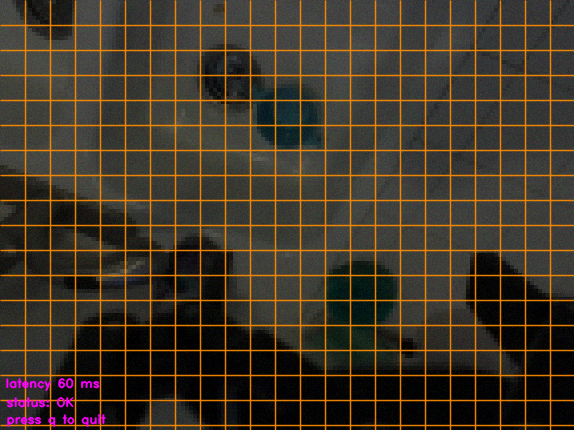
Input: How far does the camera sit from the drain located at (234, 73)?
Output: The drain located at (234, 73) has a depth from the camera of 71.2 centimetres.
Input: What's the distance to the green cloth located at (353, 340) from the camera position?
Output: By my estimate, the green cloth located at (353, 340) is 66.8 centimetres from the camera.
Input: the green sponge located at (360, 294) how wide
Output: The width of the green sponge located at (360, 294) is 9.7 centimetres.
